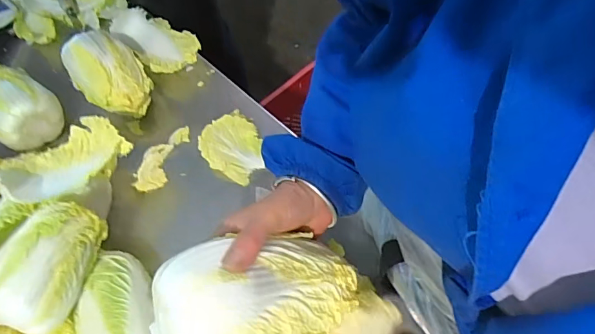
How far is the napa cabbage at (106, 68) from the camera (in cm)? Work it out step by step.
Endpoints: (63, 44), (150, 102)
True size ≈ 16.1 cm
Size in pixels = √((150 − 63)² + (102 − 44)²) = 105 px
Focal length ≈ 430 px
Depth = focal length × true size / size in pixels = 430 × 16.1 / 105 = 65.9 cm
